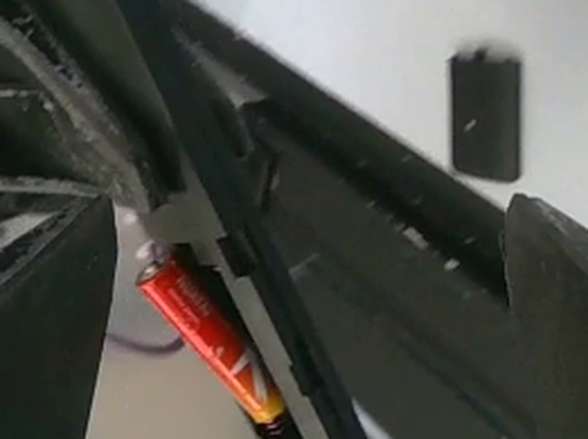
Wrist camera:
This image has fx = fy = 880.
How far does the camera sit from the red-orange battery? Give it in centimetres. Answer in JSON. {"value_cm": 19.1}
